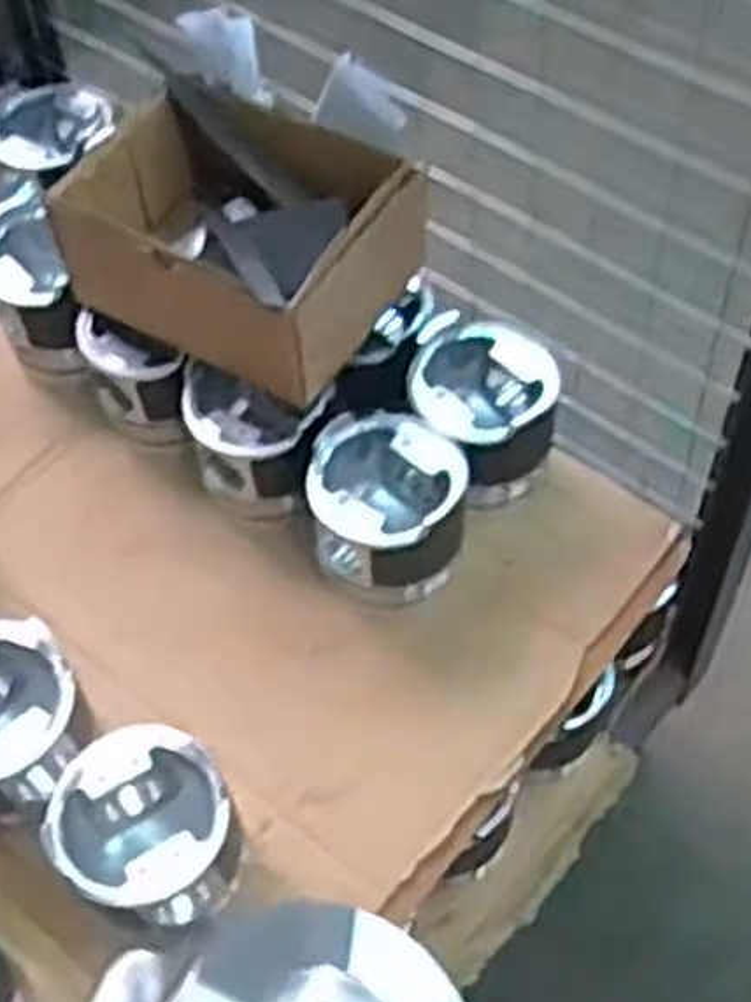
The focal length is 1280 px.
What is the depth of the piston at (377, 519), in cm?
84.3
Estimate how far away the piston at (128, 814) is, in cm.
72.9
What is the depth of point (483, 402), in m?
0.837
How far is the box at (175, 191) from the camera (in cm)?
85.2
